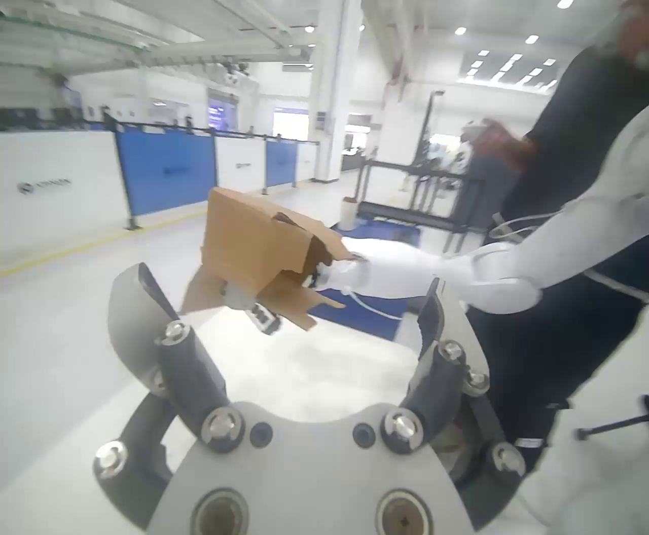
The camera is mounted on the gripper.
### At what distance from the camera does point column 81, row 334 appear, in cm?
140.5

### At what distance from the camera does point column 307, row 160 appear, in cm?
613.0

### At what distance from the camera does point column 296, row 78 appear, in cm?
618.2

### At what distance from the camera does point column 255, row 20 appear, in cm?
474.1

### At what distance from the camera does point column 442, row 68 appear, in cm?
545.2

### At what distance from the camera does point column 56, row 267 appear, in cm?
199.3

